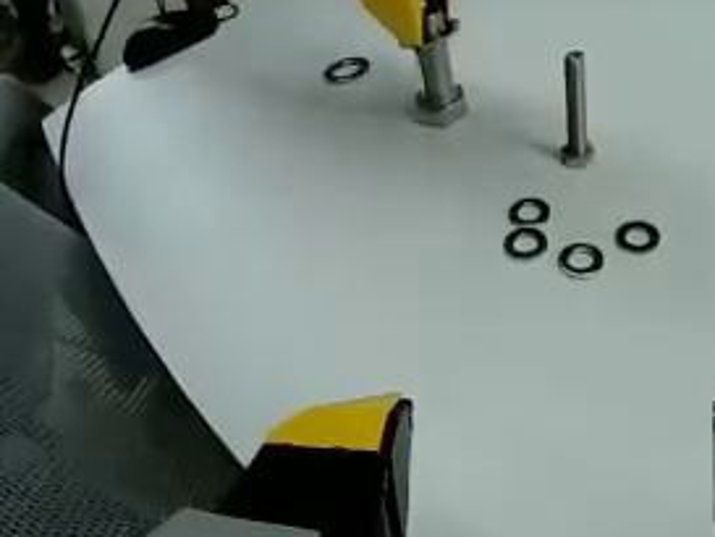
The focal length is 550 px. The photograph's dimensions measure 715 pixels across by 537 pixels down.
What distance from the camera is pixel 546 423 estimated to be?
0.180m

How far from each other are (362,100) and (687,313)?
0.816ft

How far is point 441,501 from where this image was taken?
0.174m

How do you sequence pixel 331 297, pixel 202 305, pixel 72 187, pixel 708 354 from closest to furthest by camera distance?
pixel 708 354 → pixel 331 297 → pixel 202 305 → pixel 72 187

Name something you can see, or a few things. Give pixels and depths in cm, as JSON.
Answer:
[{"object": "short threaded stud", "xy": [441, 92], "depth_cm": 30.2}]

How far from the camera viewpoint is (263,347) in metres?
0.242

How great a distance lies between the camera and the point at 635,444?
0.533 ft

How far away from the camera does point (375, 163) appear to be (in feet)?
1.003

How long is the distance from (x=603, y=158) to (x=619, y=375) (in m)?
0.126

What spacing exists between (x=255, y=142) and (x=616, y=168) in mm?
229

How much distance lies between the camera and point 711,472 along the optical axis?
145 millimetres

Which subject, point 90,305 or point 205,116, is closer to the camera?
point 90,305

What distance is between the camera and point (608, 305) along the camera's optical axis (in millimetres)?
201

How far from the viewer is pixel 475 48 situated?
36.8cm

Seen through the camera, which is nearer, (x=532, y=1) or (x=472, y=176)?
(x=472, y=176)

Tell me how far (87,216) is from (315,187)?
18.3 centimetres

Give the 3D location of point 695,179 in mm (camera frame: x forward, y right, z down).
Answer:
(226, 160, -40)

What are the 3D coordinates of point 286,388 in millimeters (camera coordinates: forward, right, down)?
(223, -31, 49)
